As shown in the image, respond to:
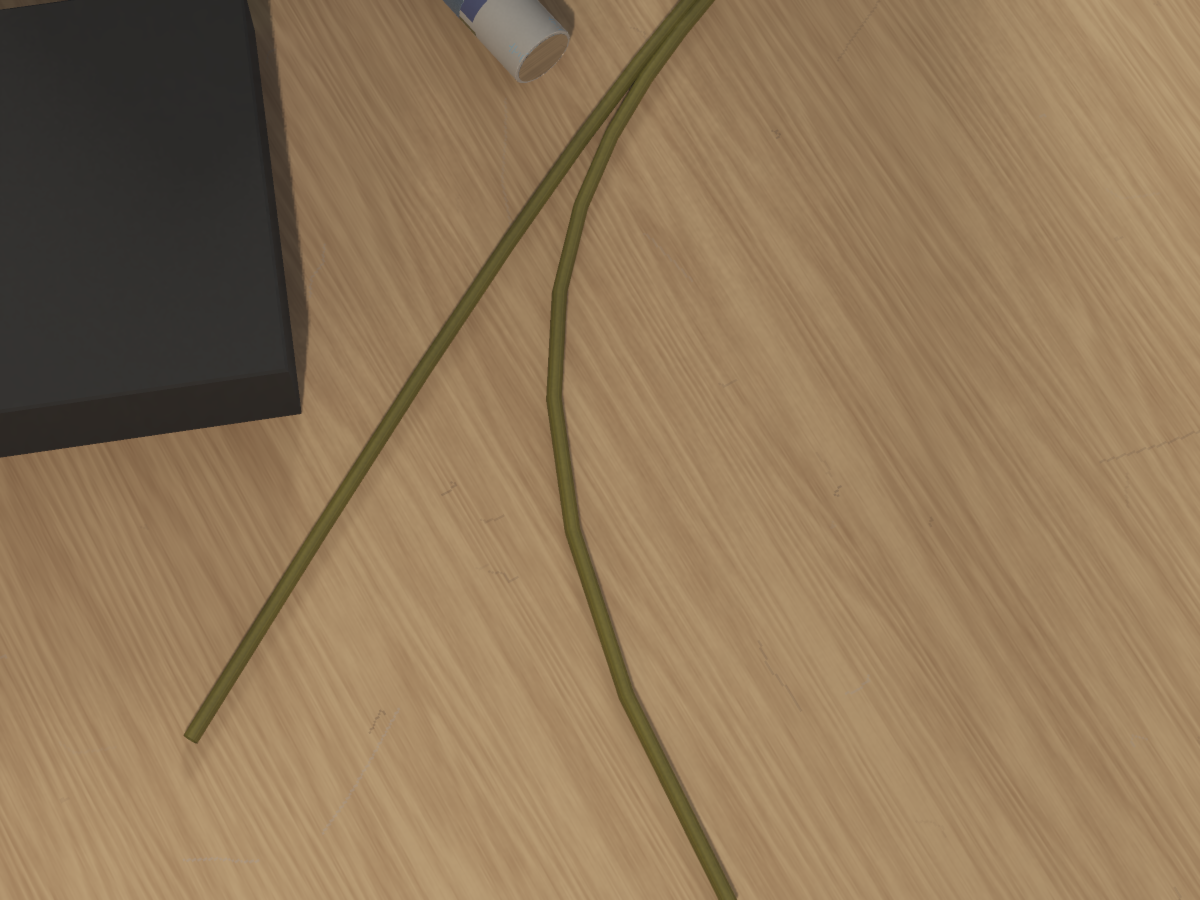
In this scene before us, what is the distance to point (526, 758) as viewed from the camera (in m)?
0.738

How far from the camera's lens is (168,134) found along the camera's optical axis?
769 mm

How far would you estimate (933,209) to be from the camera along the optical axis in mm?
796

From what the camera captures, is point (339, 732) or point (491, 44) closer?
point (339, 732)

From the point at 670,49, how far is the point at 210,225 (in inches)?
6.00

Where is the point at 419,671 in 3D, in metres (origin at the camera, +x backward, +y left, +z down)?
(-0.747, 0.050, 0.061)

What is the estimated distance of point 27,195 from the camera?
76.3 centimetres

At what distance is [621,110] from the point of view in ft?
2.636

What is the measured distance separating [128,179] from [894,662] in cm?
25.6

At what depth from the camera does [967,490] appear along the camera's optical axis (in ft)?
2.507

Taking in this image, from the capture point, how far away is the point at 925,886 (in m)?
0.724

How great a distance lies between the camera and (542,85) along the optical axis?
812 mm

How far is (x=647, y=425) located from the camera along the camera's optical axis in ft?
2.533

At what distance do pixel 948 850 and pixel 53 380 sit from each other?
0.277m

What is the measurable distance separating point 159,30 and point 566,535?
0.190 m

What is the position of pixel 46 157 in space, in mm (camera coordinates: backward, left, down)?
(-767, 158, -83)

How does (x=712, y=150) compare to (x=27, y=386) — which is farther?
(x=712, y=150)

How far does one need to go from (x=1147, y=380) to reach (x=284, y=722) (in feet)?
0.869

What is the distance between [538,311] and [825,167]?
9.7cm

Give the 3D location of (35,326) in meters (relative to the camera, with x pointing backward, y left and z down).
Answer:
(-0.749, 0.157, -0.034)
